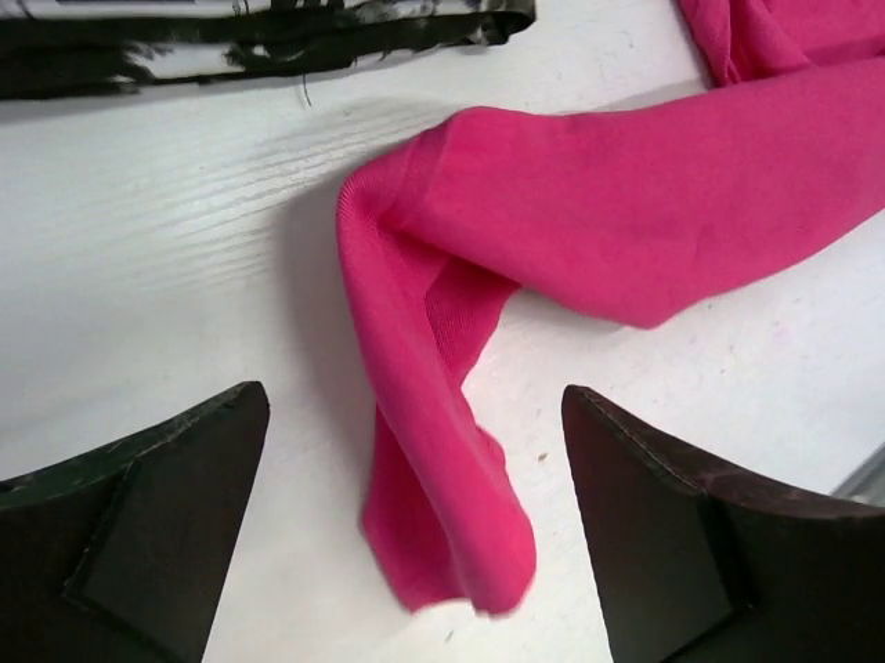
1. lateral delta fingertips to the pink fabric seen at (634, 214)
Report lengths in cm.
right by 11.4
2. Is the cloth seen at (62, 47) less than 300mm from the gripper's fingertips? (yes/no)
Yes
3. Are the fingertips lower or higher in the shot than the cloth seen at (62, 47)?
Lower
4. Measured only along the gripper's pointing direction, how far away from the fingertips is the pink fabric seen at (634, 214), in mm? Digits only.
157
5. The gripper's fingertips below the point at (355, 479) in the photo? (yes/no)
No
